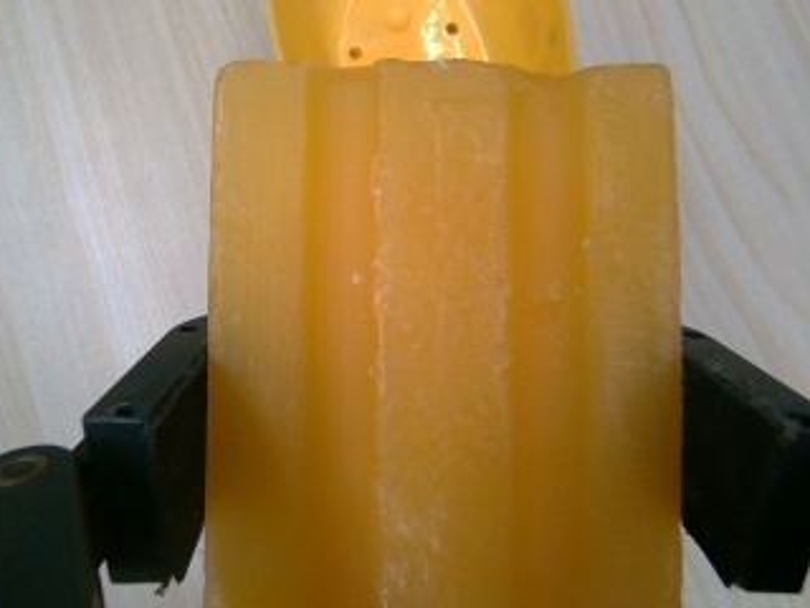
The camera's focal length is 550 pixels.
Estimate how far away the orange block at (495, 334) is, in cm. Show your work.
True size ≈ 6.6 cm
Opposite edges: (208, 334), (679, 334)
Apparent size = 679 - 208 = 471 px
Distance = focal length * true size / apparent size = 550 * 6.6 / 471 = 7.7 cm
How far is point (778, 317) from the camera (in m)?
0.190
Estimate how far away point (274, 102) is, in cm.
7.9
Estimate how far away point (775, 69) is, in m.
0.198
